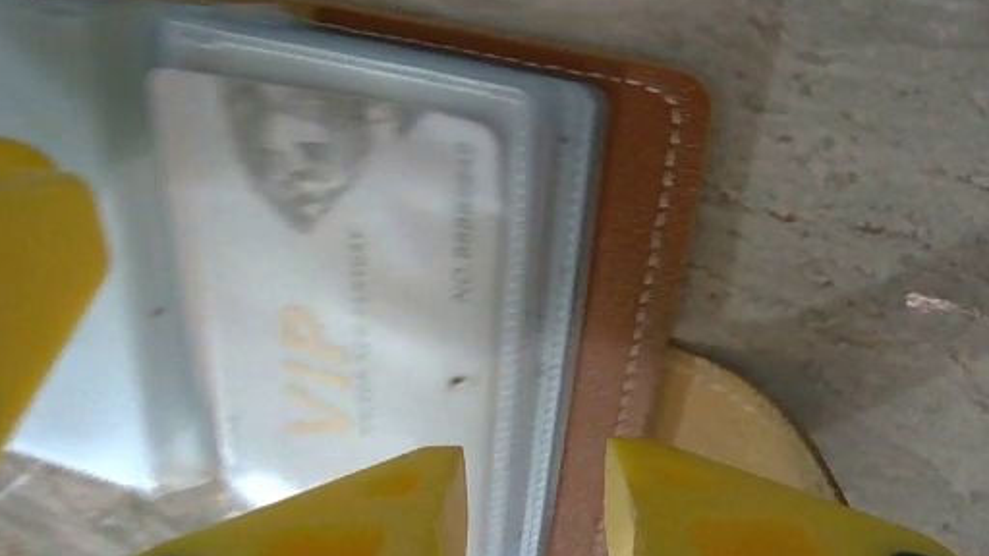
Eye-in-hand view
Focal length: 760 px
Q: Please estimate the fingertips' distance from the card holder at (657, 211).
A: 3.8 cm
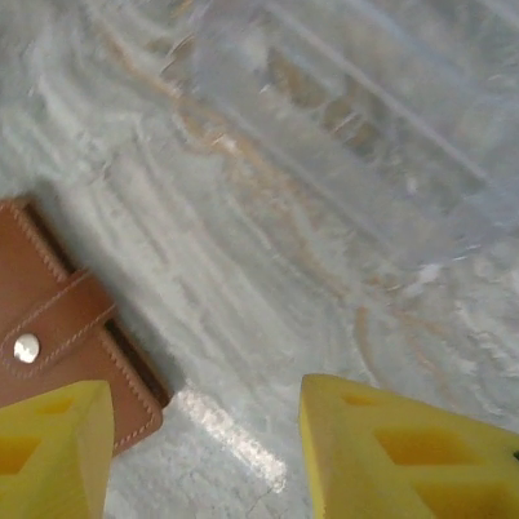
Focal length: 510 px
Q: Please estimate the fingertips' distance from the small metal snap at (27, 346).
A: 11.4 cm
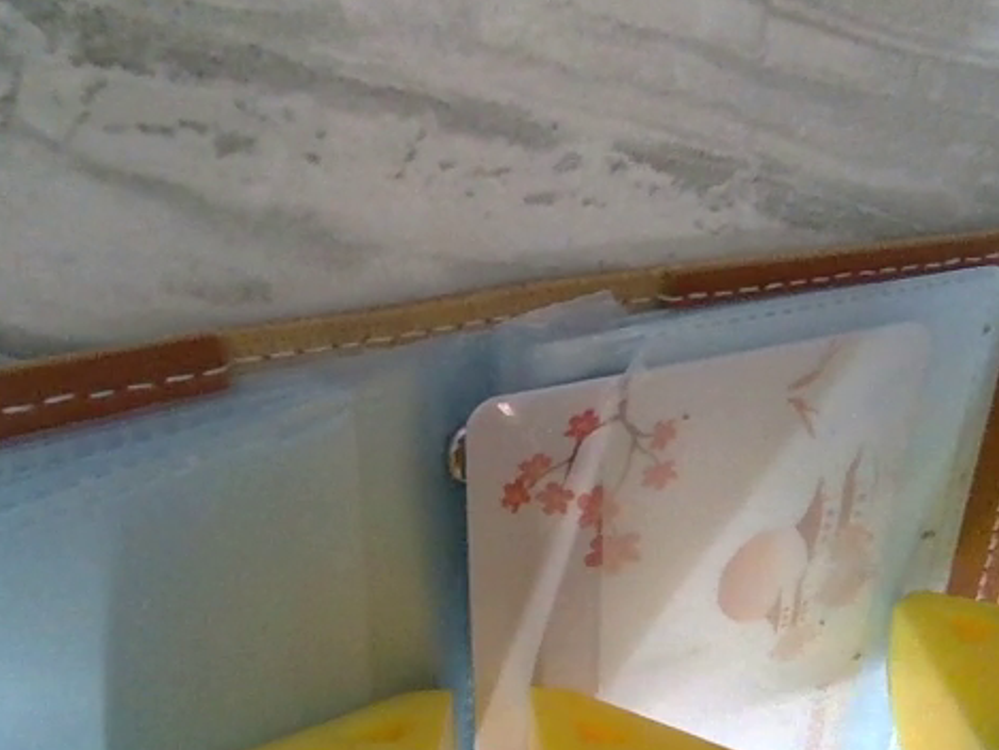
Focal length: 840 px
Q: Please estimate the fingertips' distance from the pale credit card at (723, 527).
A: 3.6 cm
